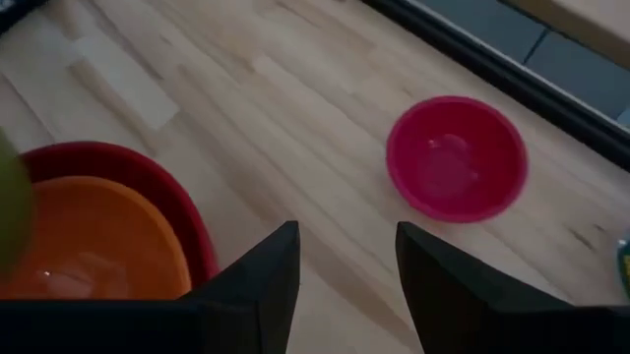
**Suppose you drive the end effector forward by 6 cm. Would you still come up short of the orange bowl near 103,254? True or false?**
true

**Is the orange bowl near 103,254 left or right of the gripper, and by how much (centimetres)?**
19.8 cm to the left

